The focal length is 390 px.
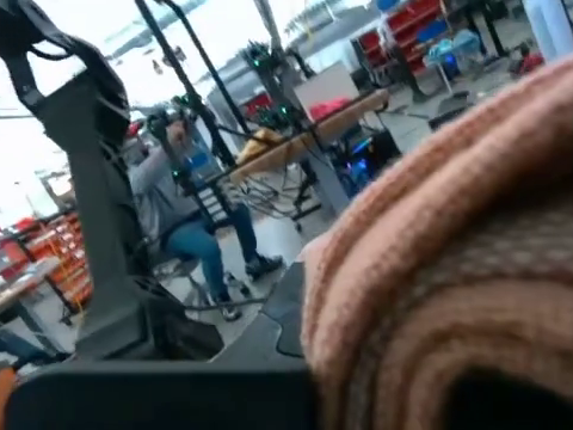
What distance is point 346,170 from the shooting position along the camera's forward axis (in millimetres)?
2331

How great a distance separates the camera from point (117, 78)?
40.4 centimetres

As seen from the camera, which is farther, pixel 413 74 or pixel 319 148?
pixel 413 74

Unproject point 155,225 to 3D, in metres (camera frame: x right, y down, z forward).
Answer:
(-0.816, 0.063, 2.416)

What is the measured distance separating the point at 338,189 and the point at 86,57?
67.54 inches

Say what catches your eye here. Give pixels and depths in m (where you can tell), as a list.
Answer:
- seated person [172, 203]: 2.407 m
- towel [500, 240]

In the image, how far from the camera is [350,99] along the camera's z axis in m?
2.095

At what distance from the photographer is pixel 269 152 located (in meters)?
1.918

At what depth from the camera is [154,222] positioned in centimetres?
241.3

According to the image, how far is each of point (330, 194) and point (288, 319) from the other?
1.974 metres

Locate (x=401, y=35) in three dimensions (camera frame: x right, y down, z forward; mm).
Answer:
(1241, -1937, 4157)

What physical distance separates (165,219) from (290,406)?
250.3 centimetres

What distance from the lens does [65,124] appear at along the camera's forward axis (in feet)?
1.198

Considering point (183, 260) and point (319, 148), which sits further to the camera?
point (183, 260)

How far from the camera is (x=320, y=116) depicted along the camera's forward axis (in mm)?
2077

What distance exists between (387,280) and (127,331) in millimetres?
276

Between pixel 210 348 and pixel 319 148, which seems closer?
pixel 210 348

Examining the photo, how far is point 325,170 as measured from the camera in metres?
1.982
